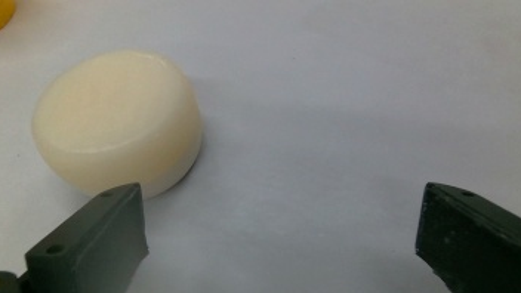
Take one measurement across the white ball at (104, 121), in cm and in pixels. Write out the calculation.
Actual size ≈ 6.7 cm
Edge pixels: (33, 118), (201, 127)
Size in pixels = √((201 - 33)² + (127 - 118)²) = 168 px
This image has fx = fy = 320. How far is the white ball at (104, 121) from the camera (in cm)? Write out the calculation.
Distance from the camera = focal length × actual size / size in pixels = 320 × 6.7 / 168 = 12.8 cm
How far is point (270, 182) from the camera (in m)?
0.142
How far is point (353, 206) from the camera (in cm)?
13.2
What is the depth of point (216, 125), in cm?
16.2
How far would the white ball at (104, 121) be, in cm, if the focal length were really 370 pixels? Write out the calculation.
Distance from the camera = focal length × actual size / size in pixels = 370 × 6.7 / 168 = 14.8 cm
